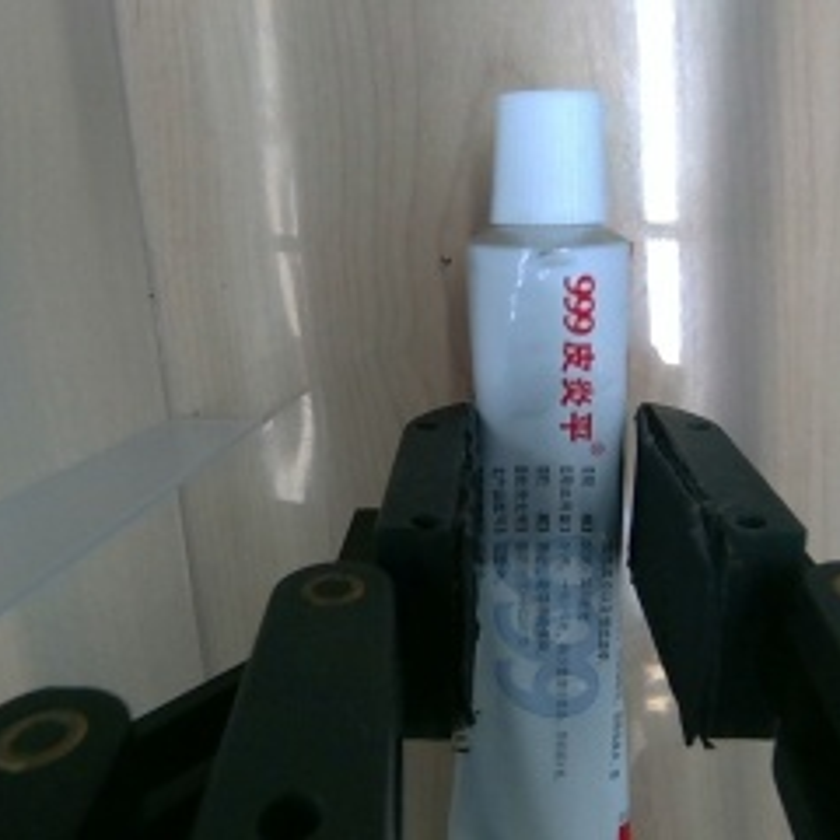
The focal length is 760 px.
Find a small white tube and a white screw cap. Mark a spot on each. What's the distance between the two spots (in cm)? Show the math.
Small white tube: at (540, 764), depth ≈ 9.7 cm
White screw cap: at (547, 148), depth ≈ 8.6 cm
Gap in the image plane ≈ 7.5 cm
Depth gap = 9.7 - 8.6 = 1.1 cm
Straight-line distance = sqrt(gap in the image plane^2 + depth gap^2) = sqrt(7.5^2 + 1.1^2) = 7.6 cm
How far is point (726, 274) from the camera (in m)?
0.117
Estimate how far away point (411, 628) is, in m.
0.077
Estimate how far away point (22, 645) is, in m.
0.131
